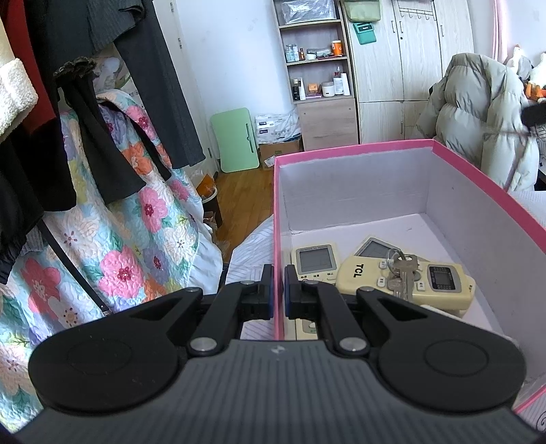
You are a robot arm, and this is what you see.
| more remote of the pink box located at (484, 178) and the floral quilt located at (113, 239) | The floral quilt |
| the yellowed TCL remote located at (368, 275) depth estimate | 208 mm |
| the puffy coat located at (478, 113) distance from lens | 694 mm |
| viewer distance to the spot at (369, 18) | 1280 mm |
